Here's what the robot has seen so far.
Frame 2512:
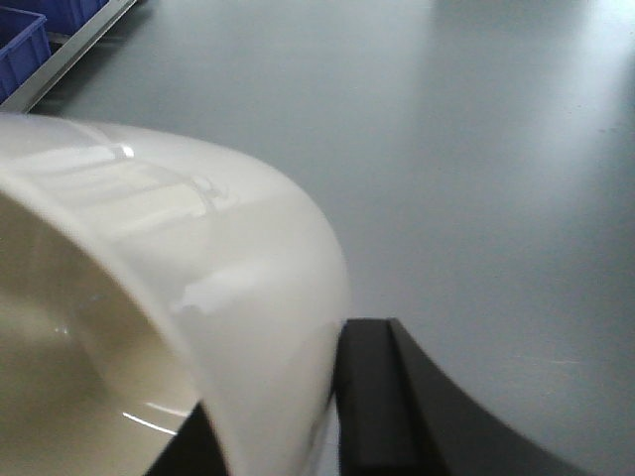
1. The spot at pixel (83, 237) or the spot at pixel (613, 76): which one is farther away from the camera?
spot at pixel (613, 76)
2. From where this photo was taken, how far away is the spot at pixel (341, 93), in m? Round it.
2.0
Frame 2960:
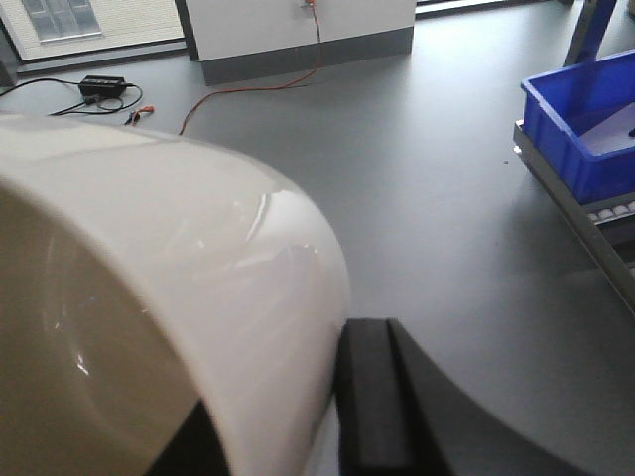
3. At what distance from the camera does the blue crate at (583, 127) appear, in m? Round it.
1.4
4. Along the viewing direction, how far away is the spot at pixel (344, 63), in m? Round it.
2.2
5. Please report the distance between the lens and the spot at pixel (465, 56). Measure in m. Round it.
2.2
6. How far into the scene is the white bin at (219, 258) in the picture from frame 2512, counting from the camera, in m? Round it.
0.1
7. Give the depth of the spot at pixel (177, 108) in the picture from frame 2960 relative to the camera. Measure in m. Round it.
2.0
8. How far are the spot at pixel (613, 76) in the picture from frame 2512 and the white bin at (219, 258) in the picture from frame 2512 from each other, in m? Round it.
2.2
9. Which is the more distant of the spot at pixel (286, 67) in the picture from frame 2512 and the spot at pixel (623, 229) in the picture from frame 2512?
spot at pixel (286, 67) in the picture from frame 2512
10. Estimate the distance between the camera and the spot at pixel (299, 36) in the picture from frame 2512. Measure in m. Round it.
2.3
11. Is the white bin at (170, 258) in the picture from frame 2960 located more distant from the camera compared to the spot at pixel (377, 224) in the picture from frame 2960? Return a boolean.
False
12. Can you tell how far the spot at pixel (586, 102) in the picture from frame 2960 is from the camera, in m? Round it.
1.4
